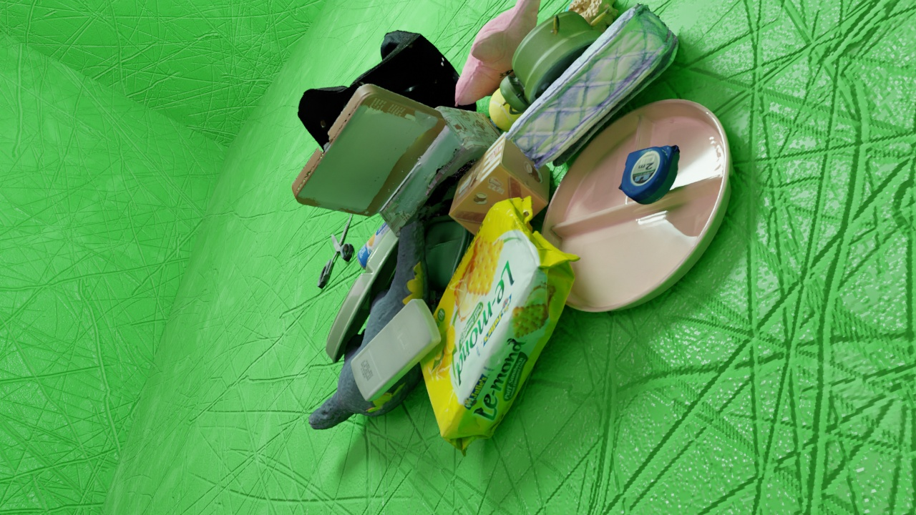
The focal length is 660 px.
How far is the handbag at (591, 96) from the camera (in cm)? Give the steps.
Edge pixels: (527, 157), (662, 21)
Real size across the view: about 21.2 cm
Size in pixels = sqrt((662 - 527)^2 + (157 - 21)^2) = 192 px
Distance from the camera = focal length * real size / size in pixels = 660 * 21.2 / 192 = 72.9 cm
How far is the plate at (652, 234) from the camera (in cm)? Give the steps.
Edge pixels: (636, 109), (636, 306)
Real size across the view: about 19.5 cm
Size in pixels = 306 - 109 = 197 px
Distance from the camera = focal length * real size / size in pixels = 660 * 19.5 / 197 = 65.3 cm
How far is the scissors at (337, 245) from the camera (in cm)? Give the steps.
Edge pixels: (352, 214), (320, 288)
Real size across the view: about 16.5 cm
Size in pixels = sqrt((352 - 320)^2 + (288 - 214)^2) = 81 px
Distance from the camera = focal length * real size / size in pixels = 660 * 16.5 / 81 = 134.4 cm
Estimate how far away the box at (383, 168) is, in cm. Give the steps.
Edge pixels: (294, 194), (499, 134)
Real size across the view: about 27.7 cm
Size in pixels = sqrt((499 - 294)^2 + (194 - 134)^2) = 214 px
Distance from the camera = focal length * real size / size in pixels = 660 * 27.7 / 214 = 85.4 cm
